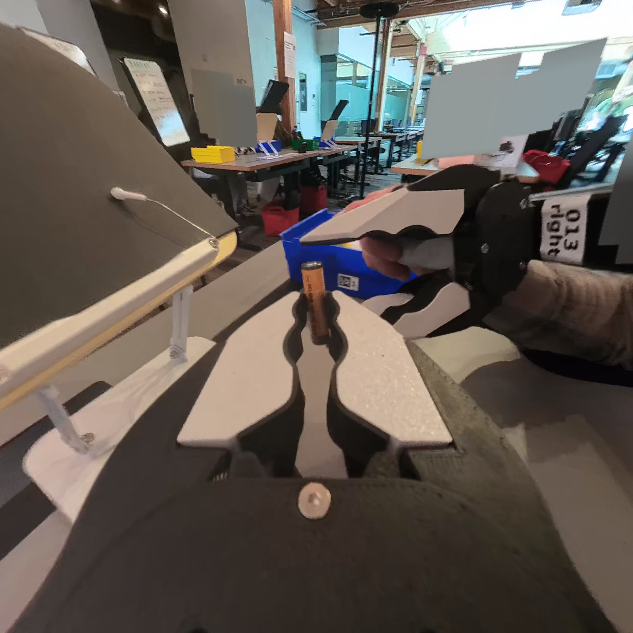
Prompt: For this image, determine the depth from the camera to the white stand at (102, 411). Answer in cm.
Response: 31.6 cm

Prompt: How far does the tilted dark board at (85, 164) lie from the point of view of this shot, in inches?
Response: 9.4 in

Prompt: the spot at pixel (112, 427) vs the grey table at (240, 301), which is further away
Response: the grey table at (240, 301)

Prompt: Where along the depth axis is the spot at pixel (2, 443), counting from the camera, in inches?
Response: 11.4 in

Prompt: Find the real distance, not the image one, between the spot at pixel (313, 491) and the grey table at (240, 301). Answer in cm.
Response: 48.7 cm

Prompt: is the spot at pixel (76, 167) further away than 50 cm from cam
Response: no

